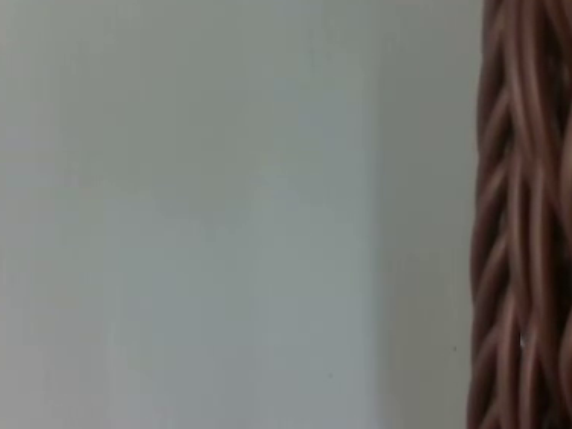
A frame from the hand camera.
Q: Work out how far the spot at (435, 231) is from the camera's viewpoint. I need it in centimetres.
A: ~25.8 centimetres
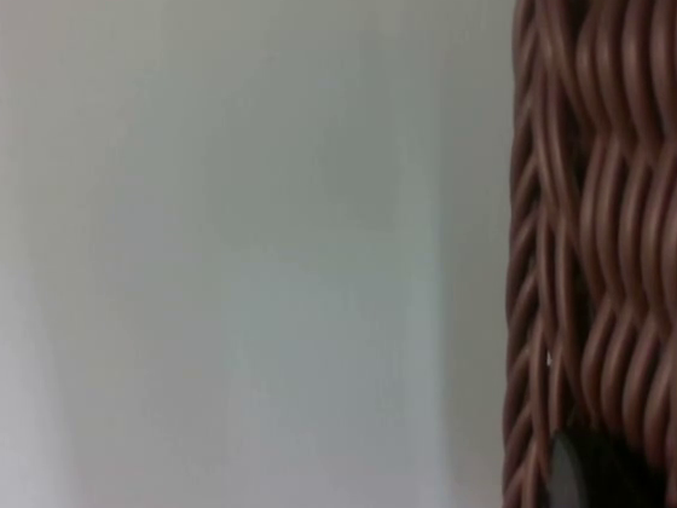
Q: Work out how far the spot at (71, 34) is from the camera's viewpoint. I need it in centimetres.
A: ~19.5 centimetres
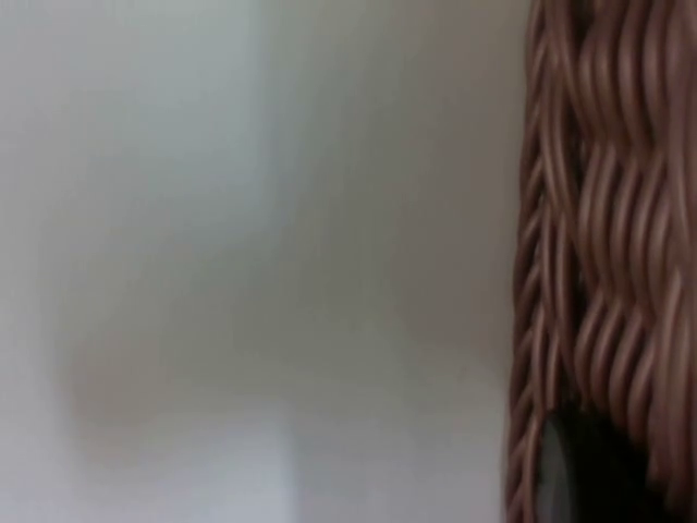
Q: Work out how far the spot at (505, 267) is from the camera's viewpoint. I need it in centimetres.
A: ~14.2 centimetres
